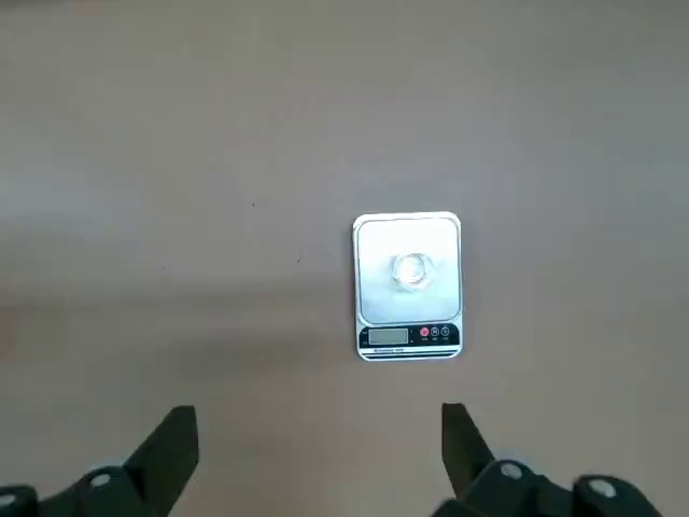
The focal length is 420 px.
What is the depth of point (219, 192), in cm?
58.3
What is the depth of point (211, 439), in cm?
60.0
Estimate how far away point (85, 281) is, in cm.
58.9
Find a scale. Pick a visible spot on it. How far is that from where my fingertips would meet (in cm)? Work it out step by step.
Where the fingertips would meet: at (322, 406), depth ≈ 15.6 cm
Scale: at (407, 253), depth ≈ 55.7 cm
Ahead = object depth - fingertip depth = 55.7 - 15.6 = 40.1 cm
Right of the fingertips ≈ 9.1 cm
Down from the fingertips ≈ -6.4 cm
Straight-line distance = √(ahead² + right² + down²) = √(40.1² + 9.1² + (-6.4)²) = 41.6 cm
